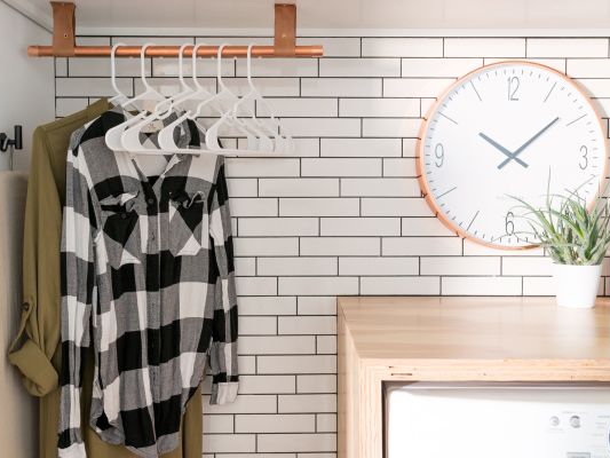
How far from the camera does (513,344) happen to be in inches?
53.1

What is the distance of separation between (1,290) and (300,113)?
940mm

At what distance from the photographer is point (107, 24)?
1.89m

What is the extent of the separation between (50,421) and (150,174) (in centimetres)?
68

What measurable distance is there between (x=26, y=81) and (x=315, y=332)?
3.51 ft

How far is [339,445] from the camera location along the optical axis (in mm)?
1887

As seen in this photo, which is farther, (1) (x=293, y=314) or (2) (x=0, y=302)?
(1) (x=293, y=314)

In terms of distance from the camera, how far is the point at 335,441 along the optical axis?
1978mm

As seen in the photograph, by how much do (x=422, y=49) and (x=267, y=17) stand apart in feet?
1.55

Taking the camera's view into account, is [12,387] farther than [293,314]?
No

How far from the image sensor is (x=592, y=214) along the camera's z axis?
1.84 metres

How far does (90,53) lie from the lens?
5.58ft

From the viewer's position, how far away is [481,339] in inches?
54.9

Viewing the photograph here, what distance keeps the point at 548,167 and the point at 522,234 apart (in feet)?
0.69

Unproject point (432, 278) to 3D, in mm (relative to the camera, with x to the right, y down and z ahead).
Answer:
(383, 150, 1952)

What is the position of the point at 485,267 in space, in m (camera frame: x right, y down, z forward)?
(0.54, 0.12, 1.95)

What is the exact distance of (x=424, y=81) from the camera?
1925 mm

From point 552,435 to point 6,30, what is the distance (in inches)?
61.9

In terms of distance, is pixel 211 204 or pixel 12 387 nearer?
pixel 12 387

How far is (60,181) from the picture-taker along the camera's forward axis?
65.6 inches

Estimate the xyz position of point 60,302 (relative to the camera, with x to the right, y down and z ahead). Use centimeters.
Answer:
(-59, 18, 159)
